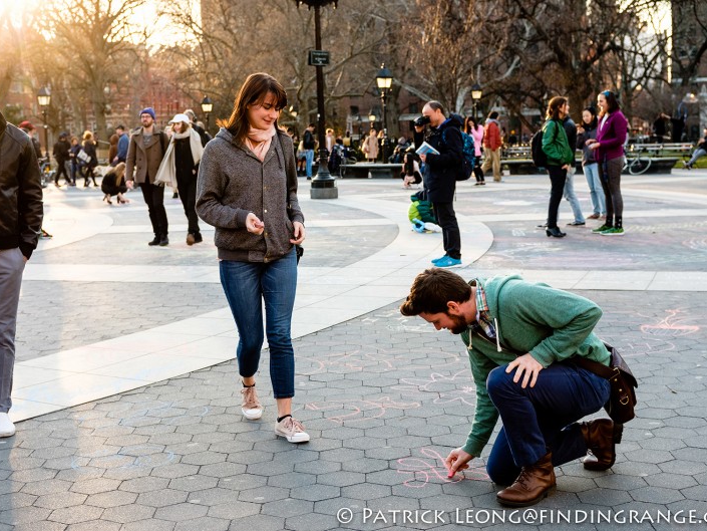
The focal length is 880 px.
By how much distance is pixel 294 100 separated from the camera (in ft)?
171

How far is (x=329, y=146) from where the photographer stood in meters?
29.4

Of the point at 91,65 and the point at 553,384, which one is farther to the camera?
the point at 91,65

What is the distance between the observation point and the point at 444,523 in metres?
3.41

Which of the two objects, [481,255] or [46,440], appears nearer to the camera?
[46,440]

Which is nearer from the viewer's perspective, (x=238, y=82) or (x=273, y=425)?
(x=273, y=425)

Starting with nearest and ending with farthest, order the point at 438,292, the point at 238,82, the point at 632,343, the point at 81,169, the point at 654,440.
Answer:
the point at 438,292
the point at 654,440
the point at 632,343
the point at 81,169
the point at 238,82

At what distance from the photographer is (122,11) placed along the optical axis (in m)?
48.7

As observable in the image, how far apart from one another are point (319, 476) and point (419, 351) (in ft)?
7.41

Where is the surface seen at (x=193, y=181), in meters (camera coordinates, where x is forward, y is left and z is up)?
(11.90, 2.16, 1.14)

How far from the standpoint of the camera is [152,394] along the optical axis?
17.5 ft

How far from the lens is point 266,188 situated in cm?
450

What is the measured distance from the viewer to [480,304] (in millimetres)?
3519

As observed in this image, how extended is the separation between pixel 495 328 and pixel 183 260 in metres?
7.90

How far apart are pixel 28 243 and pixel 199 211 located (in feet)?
3.32

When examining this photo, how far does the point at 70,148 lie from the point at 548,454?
3037 cm

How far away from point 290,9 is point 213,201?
1846 inches

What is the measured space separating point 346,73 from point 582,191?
3565cm

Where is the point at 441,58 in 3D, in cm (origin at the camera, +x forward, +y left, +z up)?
(2941, -295, 689)

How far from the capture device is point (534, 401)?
355 centimetres

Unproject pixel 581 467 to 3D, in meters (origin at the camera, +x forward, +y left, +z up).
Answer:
(3.95, -1.02, -0.90)

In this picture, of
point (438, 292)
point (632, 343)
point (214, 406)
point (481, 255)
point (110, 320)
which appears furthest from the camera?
point (481, 255)

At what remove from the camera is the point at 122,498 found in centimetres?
379
